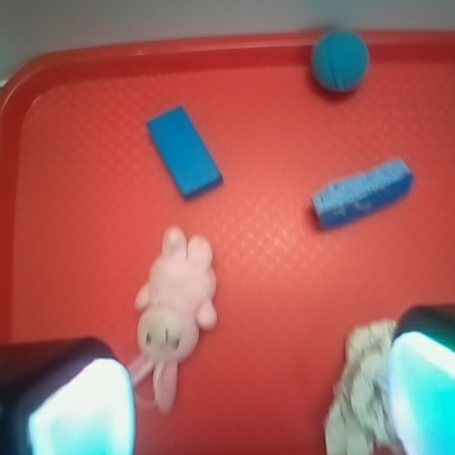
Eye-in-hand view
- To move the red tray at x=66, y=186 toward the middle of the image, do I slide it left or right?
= right
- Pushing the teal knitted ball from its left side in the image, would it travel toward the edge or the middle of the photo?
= the edge
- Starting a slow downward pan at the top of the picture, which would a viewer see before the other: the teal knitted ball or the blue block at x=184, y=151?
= the teal knitted ball
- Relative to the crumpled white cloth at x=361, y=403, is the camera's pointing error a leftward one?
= yes
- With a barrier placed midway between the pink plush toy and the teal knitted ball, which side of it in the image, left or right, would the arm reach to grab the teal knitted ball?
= right
